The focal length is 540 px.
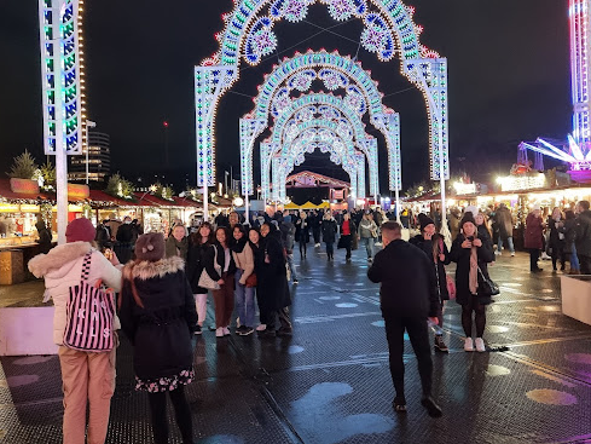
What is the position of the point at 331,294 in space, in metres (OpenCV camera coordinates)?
(0.69, 1.38, 10.33)

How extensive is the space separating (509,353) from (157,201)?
24.9 m

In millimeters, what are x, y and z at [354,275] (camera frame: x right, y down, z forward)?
(1442, 1288, 13125)

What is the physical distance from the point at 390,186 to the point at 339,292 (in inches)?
600

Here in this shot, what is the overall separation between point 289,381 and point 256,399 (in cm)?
54

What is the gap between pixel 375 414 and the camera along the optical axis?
171 inches

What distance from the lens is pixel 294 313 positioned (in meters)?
8.61

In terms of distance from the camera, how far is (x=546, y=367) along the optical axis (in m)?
5.36

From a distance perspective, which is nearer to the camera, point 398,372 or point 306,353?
point 398,372

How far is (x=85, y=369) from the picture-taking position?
11.7 feet

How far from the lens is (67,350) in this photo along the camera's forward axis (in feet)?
11.4

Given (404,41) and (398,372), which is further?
(404,41)

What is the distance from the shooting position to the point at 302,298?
33.0 ft

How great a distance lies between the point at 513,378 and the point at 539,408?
78cm

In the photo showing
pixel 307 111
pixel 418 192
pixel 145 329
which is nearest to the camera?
pixel 145 329

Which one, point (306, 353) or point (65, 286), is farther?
point (306, 353)

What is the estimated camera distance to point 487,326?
7328mm

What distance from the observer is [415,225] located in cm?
2348

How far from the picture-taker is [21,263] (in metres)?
14.1

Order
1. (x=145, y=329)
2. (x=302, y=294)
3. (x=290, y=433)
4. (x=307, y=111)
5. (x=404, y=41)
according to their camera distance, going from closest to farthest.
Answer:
(x=145, y=329) → (x=290, y=433) → (x=302, y=294) → (x=404, y=41) → (x=307, y=111)

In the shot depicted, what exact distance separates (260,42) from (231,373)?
37.7 ft

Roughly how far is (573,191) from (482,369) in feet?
50.4

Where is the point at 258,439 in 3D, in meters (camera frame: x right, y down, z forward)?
(-0.27, 1.57, 3.97)
